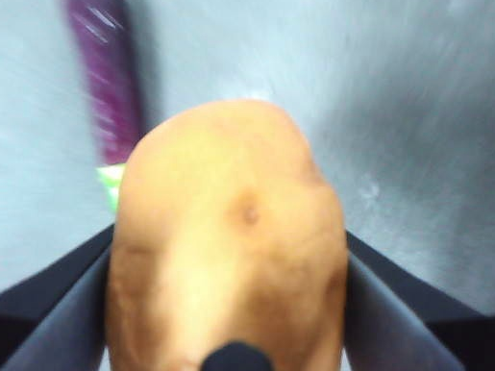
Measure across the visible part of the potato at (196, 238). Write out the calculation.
True span ≈ 5.2 cm
Edge pixels: (113, 238), (345, 238)
Apparent span = 345 − 113 = 232 px
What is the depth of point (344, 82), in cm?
29.6
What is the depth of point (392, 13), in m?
0.303
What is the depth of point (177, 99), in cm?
31.1
